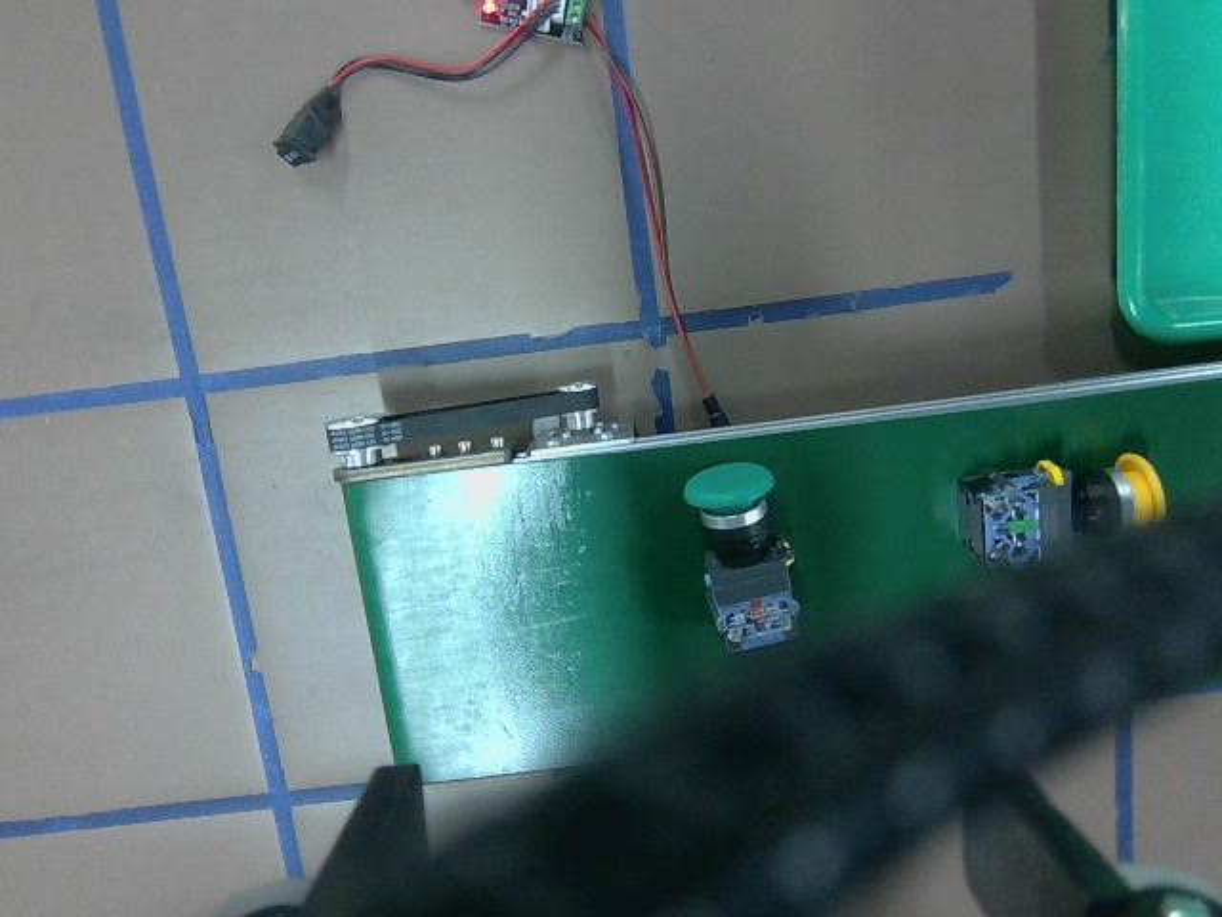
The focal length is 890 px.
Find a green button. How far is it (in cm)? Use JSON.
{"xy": [722, 488], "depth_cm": 39.0}
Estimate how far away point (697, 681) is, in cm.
41.6
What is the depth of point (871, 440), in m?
0.393
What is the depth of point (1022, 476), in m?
0.391
